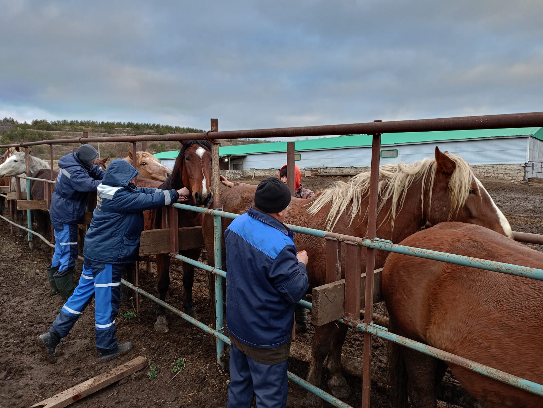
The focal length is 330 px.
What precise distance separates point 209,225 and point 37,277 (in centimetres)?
387

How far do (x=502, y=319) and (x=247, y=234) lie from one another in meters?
1.34

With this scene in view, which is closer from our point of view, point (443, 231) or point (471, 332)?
point (471, 332)

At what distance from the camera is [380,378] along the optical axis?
2594 millimetres

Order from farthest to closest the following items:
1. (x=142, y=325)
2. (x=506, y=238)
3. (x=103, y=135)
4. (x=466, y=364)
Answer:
(x=103, y=135) > (x=142, y=325) > (x=506, y=238) > (x=466, y=364)

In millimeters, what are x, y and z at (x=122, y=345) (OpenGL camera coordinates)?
(-1504, -1422, -3297)

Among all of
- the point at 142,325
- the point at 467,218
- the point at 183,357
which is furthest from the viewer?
the point at 142,325

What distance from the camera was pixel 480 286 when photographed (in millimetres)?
1711

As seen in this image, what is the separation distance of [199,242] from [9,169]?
6.71m

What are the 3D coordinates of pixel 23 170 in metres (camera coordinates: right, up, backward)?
(-5.97, 0.81, -7.88)

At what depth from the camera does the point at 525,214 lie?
10531 mm

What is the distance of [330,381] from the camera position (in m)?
2.81

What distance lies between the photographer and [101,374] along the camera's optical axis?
9.28ft

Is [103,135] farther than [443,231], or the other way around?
[103,135]

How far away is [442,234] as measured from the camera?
2.04 meters

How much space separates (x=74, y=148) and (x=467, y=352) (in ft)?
114

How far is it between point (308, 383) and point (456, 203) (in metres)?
1.71

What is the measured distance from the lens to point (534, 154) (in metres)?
23.5

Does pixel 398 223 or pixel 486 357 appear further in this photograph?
pixel 398 223

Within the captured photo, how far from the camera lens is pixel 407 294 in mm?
1983

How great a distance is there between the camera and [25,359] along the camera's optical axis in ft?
10.5

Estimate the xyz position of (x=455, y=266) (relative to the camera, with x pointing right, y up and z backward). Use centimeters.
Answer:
(102, -35, -181)

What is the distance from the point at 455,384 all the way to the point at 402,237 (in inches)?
41.5
